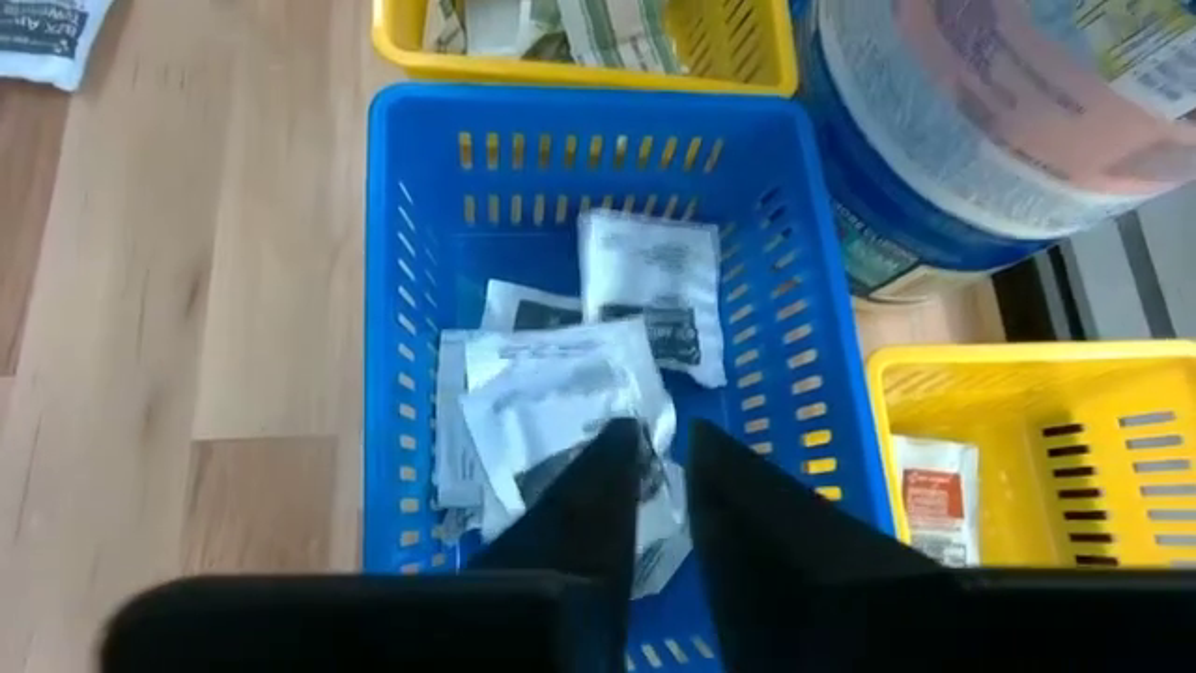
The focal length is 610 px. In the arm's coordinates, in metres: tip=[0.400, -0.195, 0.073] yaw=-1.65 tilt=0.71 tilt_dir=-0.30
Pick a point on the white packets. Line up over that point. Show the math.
White packets: at (559, 382)
Where the gripper would land: (594, 480)
Offset right in the picture ≈ -0.015 m
Offset up in the picture ≈ 0.021 m
Picture right, in the arm's axes = (cos(yaw), sin(yaw)) = (cos(-1.65), sin(-1.65)) = (-0.079, -0.997)
Picture up, in the arm's axes = (-sin(yaw), cos(yaw)) = (0.997, -0.079)
Move = offset right · picture right + offset up · picture up = -0.015 · (-0.079, -0.997) + 0.021 · (0.997, -0.079) = (0.022, 0.013) m
Target = tip + move = (0.400, -0.195) + (0.022, 0.013) = (0.422, -0.182) m
Distance to move = √(0.022² + 0.013²) = 0.026 m
Lined up before moving (within 0.02 m)? 0.026 ≥ 0.02, so no
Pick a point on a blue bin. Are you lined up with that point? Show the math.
Blue bin: at (413, 281)
Where the gripper would land: (594, 480)
Offset right in the picture ≈ -0.053 m
Offset up in the picture ≈ 0.044 m
Picture right, in the arm's axes = (cos(yaw), sin(yaw)) = (cos(-1.65), sin(-1.65)) = (-0.079, -0.997)
Picture up, in the arm's axes = (-sin(yaw), cos(yaw)) = (0.997, -0.079)
Move = offset right · picture right + offset up · picture up = -0.053 · (-0.079, -0.997) + 0.044 · (0.997, -0.079) = (0.048, 0.049) m
Target = tip + move = (0.400, -0.195) + (0.048, 0.049) = (0.448, -0.146) m
Distance to move = √(0.048² + 0.049²) = 0.069 m
Lined up (within 0.02 m)? 0.069 ≥ 0.02, so no
